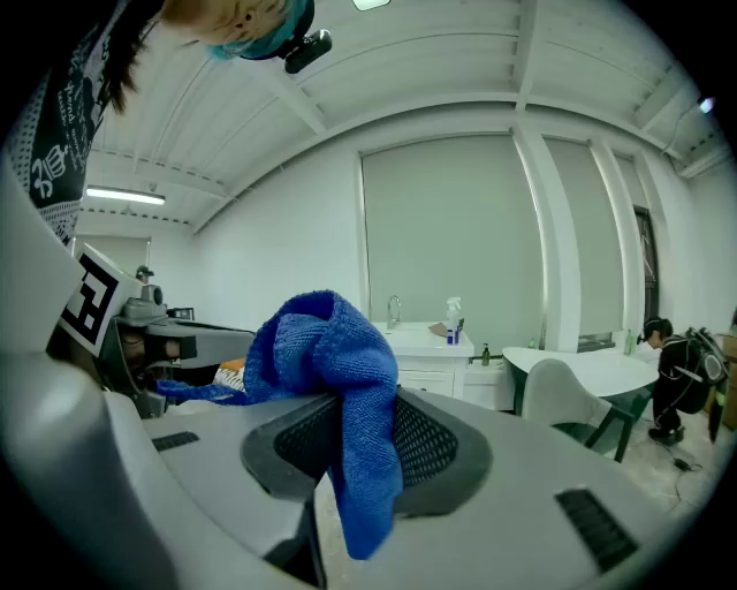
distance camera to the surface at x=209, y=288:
103 in
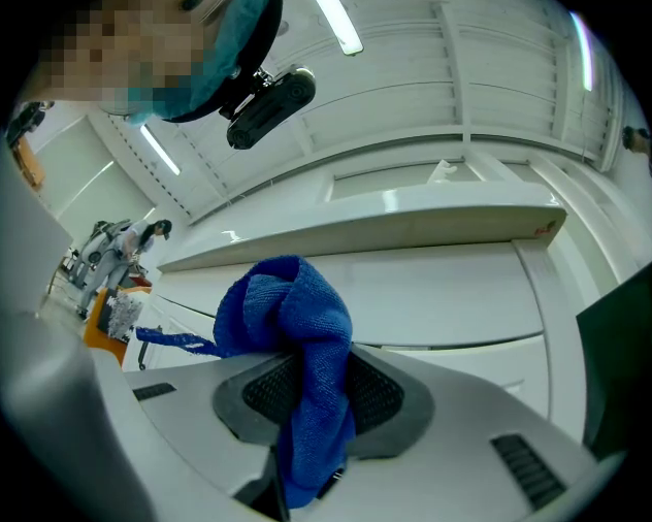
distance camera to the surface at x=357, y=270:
6 in
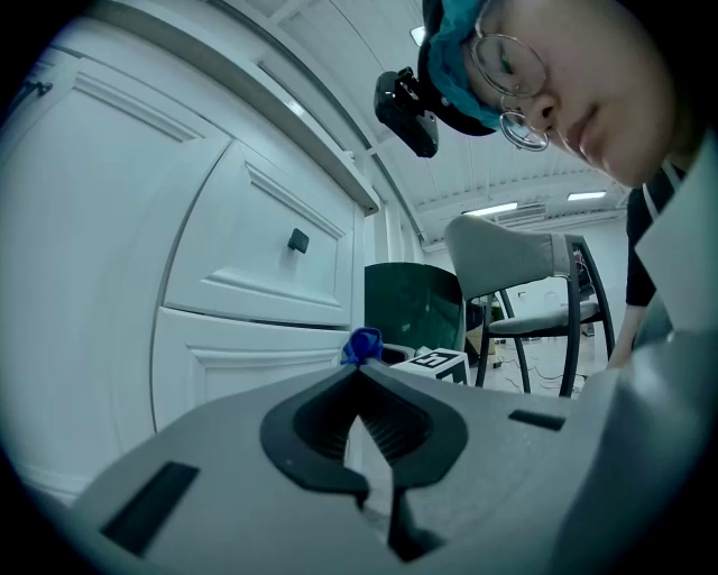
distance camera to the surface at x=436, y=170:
93 in
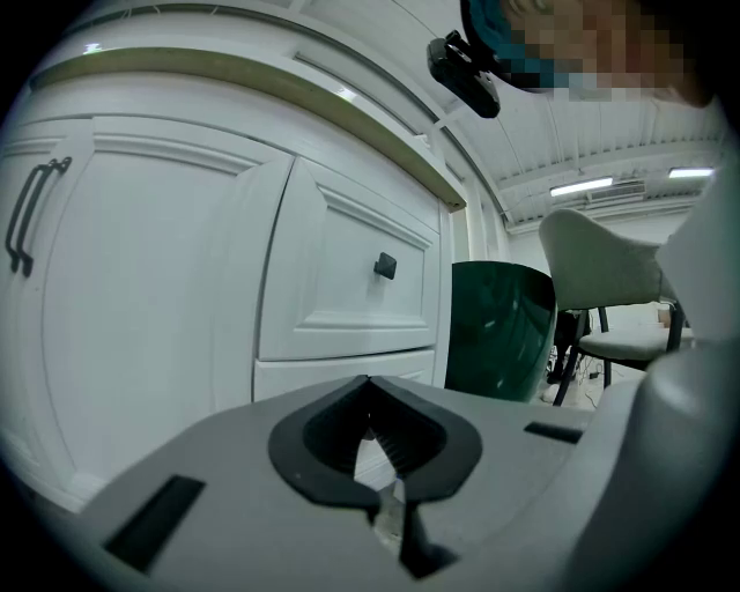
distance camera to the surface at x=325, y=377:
7 in
